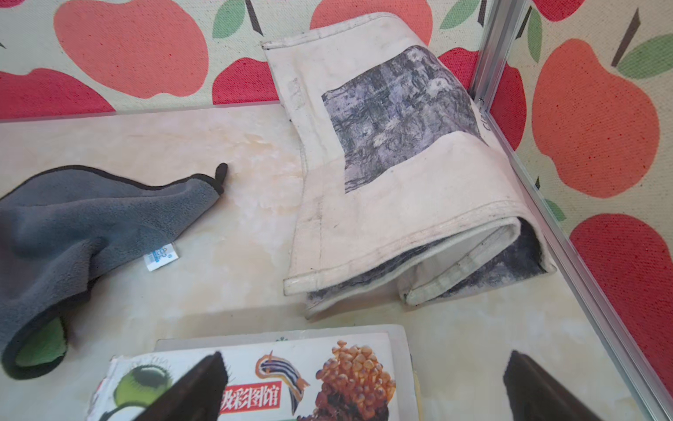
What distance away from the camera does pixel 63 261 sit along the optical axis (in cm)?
28.7

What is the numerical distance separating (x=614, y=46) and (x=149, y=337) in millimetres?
517

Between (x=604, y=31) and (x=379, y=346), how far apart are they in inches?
14.80

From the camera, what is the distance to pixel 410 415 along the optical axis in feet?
0.602

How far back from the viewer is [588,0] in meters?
0.302

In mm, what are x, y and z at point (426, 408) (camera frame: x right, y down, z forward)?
(69, 141, 221)

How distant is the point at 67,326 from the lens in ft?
0.932

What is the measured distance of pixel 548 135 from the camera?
14.47 inches

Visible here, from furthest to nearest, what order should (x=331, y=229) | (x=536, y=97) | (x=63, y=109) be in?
(x=63, y=109), (x=536, y=97), (x=331, y=229)

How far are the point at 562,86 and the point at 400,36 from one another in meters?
0.211

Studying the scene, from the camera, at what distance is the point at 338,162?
358 mm

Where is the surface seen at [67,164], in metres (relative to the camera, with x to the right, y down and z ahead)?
(-0.358, -0.058, 0.428)

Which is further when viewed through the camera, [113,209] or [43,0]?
[43,0]

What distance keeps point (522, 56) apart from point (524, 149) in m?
0.124

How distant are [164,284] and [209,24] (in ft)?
1.114

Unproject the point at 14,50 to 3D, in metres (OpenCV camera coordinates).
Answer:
(-0.436, -0.203, 0.441)

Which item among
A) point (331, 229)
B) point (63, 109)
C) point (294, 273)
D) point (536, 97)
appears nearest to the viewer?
point (294, 273)

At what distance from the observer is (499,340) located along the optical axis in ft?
0.807

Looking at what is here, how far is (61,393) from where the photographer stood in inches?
9.83

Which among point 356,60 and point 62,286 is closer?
point 62,286

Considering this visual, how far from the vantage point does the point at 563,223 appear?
0.350 meters

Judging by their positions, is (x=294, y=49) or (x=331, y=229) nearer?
(x=331, y=229)
